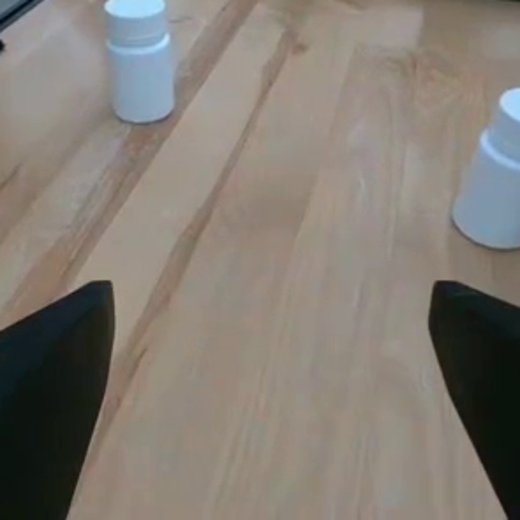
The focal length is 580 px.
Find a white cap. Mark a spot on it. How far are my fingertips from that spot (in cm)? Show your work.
Where the fingertips would meet: at (271, 304), depth ≈ 10.9 cm
White cap: at (134, 9), depth ≈ 32.6 cm
Forward = object depth − fingertip depth = 32.6 − 10.9 = 21.7 cm
Right of the fingertips ≈ -5.6 cm
Down from the fingertips ≈ -13.0 cm
Straight-line distance = √(forward² + right² + down²) = √(21.7² + (-5.6)² + (-13.0)²) = 25.9 cm
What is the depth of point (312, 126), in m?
0.364
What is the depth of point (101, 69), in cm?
41.7
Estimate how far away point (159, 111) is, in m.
0.363
